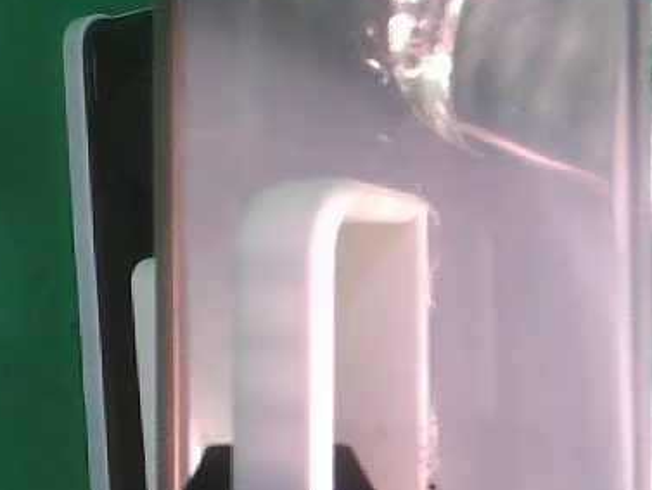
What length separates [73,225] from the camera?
1.311 feet

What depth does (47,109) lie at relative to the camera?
0.394 m

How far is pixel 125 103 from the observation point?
376 millimetres

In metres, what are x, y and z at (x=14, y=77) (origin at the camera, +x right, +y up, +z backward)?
(-0.140, 0.076, -0.378)

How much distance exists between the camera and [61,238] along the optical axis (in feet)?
1.295

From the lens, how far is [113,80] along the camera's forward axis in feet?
1.244

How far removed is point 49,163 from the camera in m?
0.392

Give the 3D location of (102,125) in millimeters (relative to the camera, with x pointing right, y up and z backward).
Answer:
(-101, 54, -381)

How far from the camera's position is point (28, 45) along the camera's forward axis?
388 millimetres

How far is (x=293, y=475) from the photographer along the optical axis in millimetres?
96

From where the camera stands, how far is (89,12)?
0.430 metres
